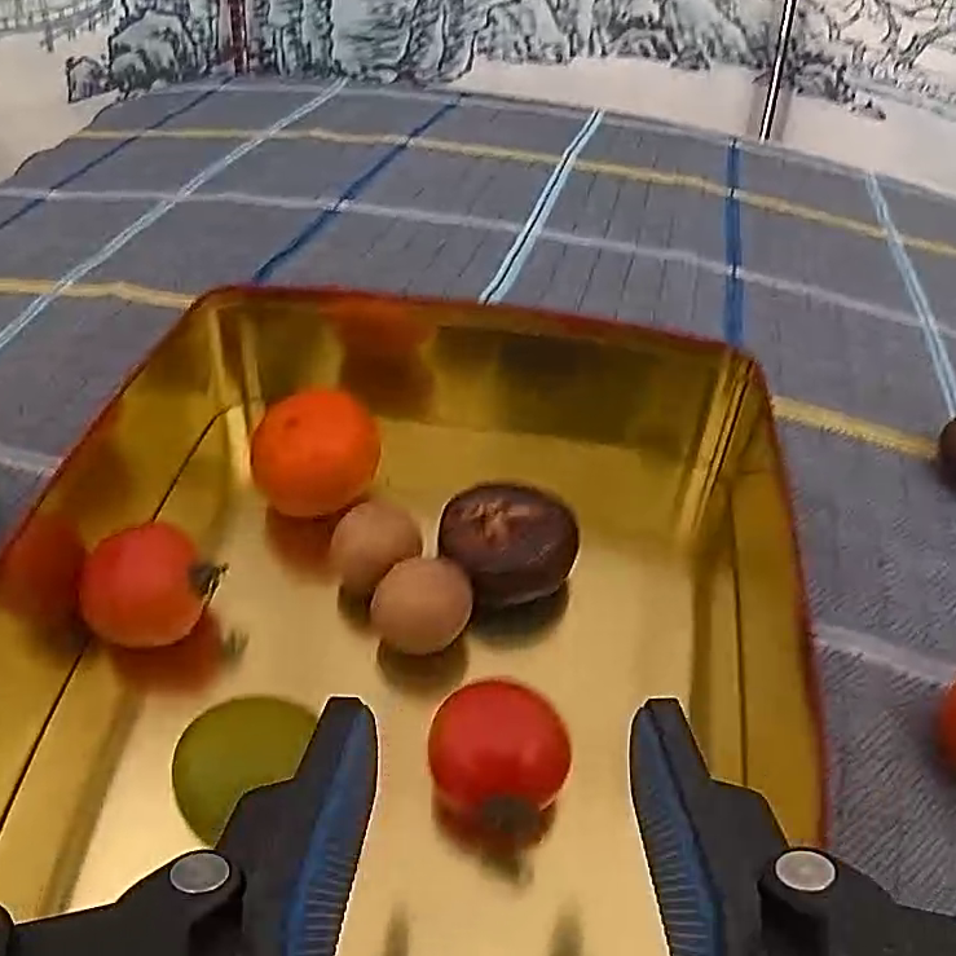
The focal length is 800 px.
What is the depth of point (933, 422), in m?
0.296
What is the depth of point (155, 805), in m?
0.168
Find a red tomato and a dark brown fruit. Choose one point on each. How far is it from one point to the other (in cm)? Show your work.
Red tomato: pixel (498, 754), depth ≈ 15.8 cm
Dark brown fruit: pixel (509, 545), depth ≈ 20.6 cm
Offset across the image ≈ 4.1 cm
Depth offset = 20.6 - 15.8 = 4.8 cm
Straight-line distance = sqrt(offset across the image^2 + depth offset^2) = sqrt(4.1^2 + 4.8^2) = 6.3 cm
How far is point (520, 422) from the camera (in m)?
0.261
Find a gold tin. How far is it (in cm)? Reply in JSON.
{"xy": [619, 364], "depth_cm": 23.9}
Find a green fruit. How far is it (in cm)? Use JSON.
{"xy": [237, 765], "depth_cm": 14.4}
